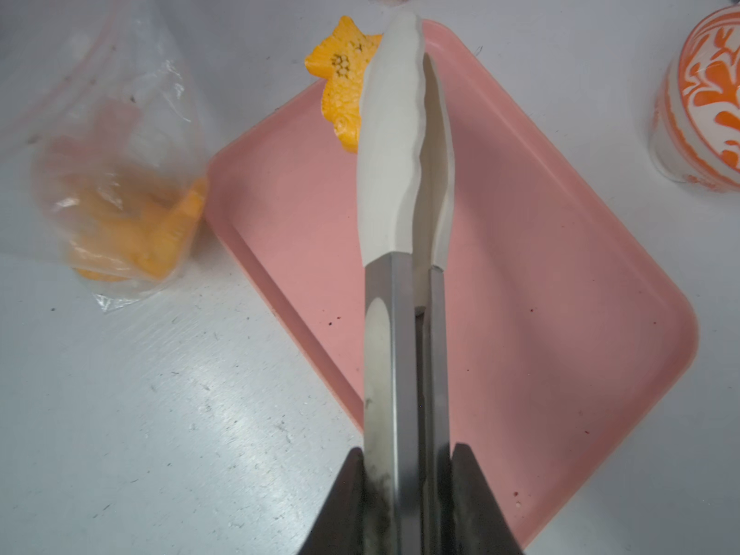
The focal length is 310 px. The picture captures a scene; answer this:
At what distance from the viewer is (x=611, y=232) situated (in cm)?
22.4

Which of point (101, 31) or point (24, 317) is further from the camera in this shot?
point (101, 31)

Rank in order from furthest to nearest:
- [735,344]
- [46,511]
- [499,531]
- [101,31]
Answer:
[101,31]
[735,344]
[46,511]
[499,531]

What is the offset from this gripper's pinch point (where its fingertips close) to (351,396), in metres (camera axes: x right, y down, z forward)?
(-0.021, 0.018, 0.108)

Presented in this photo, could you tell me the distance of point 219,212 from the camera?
0.739ft

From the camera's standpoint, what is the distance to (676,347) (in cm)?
20.3

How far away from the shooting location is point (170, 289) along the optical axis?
0.216m

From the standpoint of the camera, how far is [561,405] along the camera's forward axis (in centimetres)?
19.9

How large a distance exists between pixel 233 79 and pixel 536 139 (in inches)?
9.36

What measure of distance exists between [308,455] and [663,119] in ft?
1.050

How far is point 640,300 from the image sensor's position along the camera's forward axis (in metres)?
0.214

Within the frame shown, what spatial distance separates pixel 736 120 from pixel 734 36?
0.050m

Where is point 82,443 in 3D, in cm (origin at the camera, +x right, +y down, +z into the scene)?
(-17.7, 9.6, 19.7)

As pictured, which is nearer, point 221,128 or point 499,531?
point 499,531

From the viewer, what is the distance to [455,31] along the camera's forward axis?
26.5 cm

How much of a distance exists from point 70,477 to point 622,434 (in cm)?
34.5

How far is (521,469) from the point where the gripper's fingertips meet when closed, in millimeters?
145

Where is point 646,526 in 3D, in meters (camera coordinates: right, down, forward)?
(0.177, 0.149, 0.186)

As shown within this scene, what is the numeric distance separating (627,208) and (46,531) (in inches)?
17.08

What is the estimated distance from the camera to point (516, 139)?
24.2 centimetres

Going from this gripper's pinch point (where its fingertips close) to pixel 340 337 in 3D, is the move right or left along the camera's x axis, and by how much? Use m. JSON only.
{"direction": "left", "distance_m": 0.028}

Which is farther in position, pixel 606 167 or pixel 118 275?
pixel 606 167

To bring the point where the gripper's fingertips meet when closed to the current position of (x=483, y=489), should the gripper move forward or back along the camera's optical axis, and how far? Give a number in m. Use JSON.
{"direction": "back", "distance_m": 0.020}

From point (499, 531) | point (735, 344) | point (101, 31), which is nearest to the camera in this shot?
point (499, 531)

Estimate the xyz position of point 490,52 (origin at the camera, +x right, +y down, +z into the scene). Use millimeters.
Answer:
(102, -175, 261)

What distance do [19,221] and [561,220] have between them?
38.2 cm

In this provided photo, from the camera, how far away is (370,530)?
7.1 cm
